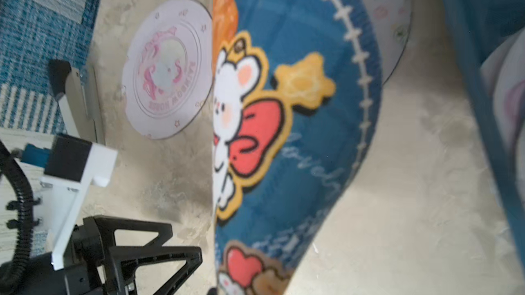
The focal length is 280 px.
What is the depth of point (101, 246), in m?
0.231
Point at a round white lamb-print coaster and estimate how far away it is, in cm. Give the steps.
Position in the image: (168, 75)
Edge pixels: (167, 1), (167, 137)
Span in pixels = 137 - 1 = 136 px
Physical span ≈ 18.0 cm
Distance = focal length · physical span / span in pixels = 280 · 18.0 / 136 = 37.1 cm
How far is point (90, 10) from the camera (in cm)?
55.2
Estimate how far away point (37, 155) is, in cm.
20.9
